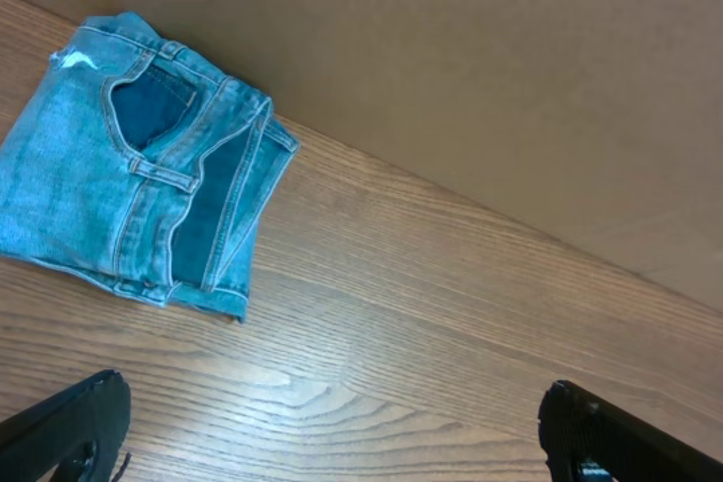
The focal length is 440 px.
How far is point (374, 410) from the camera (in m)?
0.410
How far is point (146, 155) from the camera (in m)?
0.326
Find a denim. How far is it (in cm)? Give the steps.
Location: (146, 151)
Edge pixels: (100, 287), (184, 46)
Apparent size = sqrt((184 - 100)^2 + (287 - 46)^2) = 255 px
Physical size ≈ 20.2 cm
Depth = focal length * physical size / apparent size = 440 * 20.2 / 255 = 34.9 cm
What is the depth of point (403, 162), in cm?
48.1
